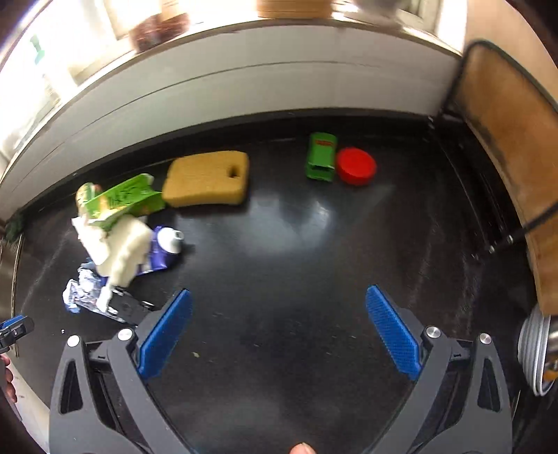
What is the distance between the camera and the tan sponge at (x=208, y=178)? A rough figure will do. roughly 23 centimeters
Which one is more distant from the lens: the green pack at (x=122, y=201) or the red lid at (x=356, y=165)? the red lid
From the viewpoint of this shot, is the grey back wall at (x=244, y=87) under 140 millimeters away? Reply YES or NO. NO
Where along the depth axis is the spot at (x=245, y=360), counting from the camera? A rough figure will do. roughly 18 centimeters
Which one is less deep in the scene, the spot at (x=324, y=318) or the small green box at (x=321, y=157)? the spot at (x=324, y=318)
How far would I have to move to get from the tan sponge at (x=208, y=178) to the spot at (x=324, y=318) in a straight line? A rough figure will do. roughly 20 centimeters
